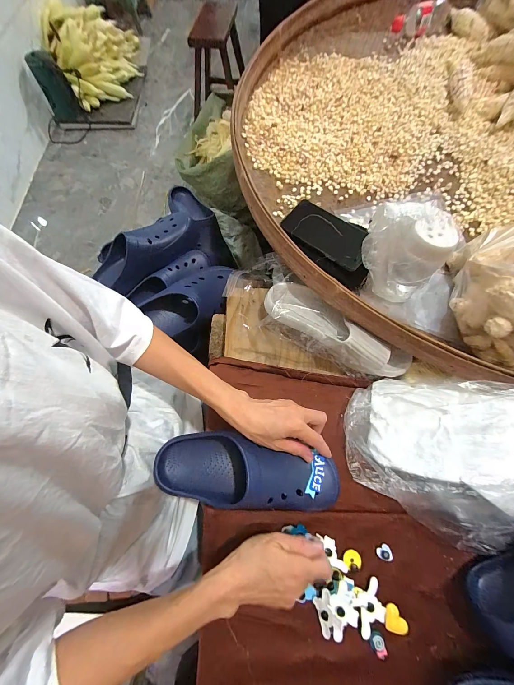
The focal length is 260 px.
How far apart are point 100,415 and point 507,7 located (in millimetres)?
1369

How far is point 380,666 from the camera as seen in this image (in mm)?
341

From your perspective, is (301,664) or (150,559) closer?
(301,664)

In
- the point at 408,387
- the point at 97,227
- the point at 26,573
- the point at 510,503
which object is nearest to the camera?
the point at 26,573

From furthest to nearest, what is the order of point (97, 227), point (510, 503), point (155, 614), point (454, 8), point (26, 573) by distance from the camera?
point (97, 227)
point (454, 8)
point (510, 503)
point (155, 614)
point (26, 573)

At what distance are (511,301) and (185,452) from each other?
1.627 ft

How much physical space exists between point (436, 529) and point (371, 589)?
0.402 feet

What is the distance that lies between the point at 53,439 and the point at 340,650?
44.5 centimetres

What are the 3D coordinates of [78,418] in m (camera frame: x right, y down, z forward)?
(-0.165, 0.070, 0.243)

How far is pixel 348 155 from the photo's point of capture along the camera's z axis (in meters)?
0.592

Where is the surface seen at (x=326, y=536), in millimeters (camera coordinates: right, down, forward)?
(102, 284, 385)

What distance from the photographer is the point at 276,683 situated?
1.103ft

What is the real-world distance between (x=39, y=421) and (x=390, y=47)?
48.61 inches

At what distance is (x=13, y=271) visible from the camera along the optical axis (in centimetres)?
21.2

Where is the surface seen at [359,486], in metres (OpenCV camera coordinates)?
(0.161, 0.227, 0.413)

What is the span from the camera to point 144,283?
1.957 ft

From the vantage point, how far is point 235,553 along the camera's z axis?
313 millimetres

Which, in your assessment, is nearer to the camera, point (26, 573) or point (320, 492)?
point (26, 573)

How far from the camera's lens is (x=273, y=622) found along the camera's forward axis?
356 millimetres

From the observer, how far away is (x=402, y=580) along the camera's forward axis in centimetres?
37.4

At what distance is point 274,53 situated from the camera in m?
0.697

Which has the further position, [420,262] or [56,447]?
[420,262]

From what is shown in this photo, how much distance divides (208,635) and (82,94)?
2846mm
